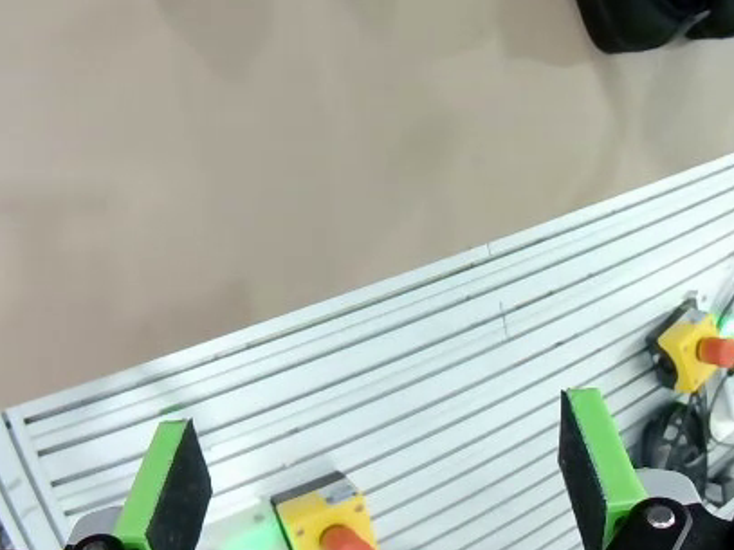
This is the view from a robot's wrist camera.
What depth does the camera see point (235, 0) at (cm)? I'd say 40.0 centimeters.
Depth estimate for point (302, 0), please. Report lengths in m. Its depth is about 0.418 meters.
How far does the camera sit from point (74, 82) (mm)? About 365 millimeters.
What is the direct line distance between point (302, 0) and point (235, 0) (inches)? About 1.8 inches, straight-line.
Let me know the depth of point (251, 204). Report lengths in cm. Around 42.0 centimeters.
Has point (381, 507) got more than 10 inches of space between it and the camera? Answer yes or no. yes
